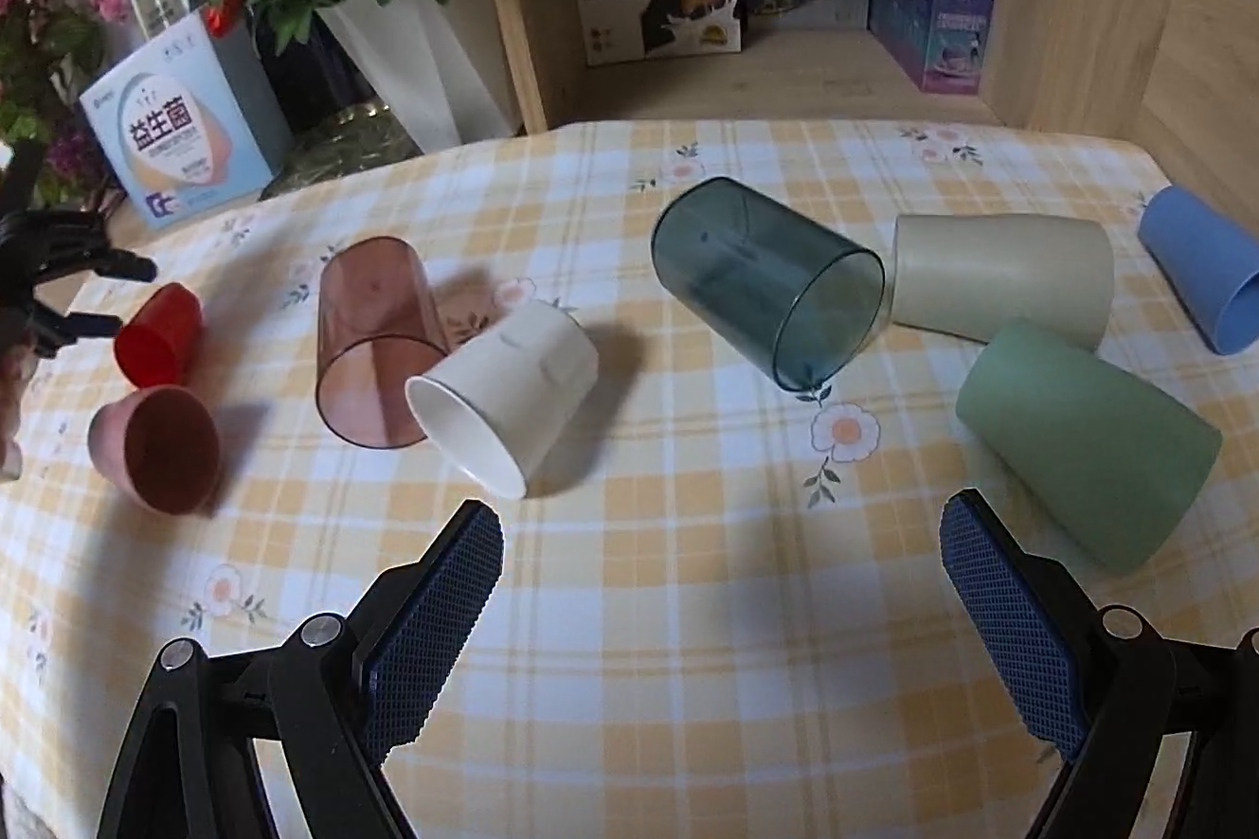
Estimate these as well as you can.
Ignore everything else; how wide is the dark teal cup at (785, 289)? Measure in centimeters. ~6.4 cm
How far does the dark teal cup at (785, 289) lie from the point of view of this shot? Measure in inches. ~8.8 in
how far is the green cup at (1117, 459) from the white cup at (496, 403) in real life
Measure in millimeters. ~227 mm
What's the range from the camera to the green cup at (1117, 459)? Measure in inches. ~6.8 in
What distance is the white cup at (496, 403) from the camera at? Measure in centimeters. ~20.1 cm
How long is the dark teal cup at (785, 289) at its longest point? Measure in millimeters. ~107 mm
